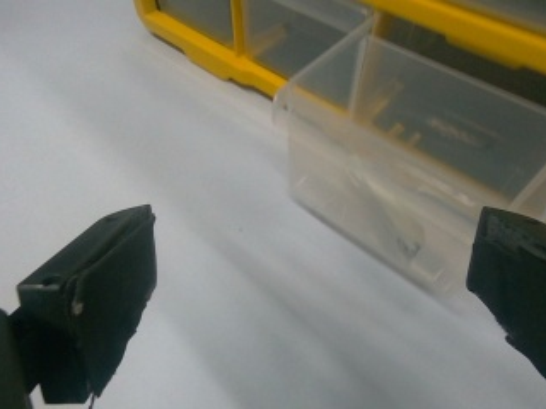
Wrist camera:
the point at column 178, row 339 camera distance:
20 centimeters
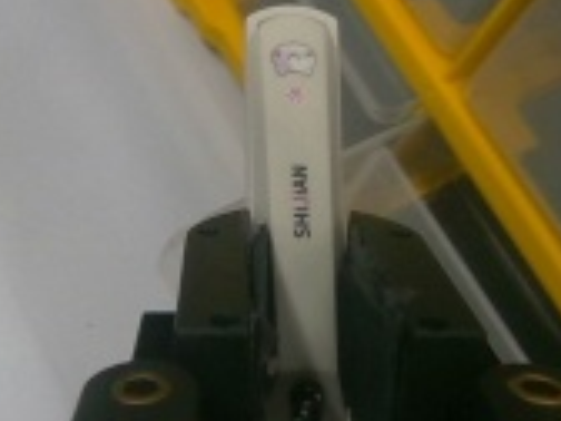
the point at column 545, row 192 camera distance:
21 centimeters
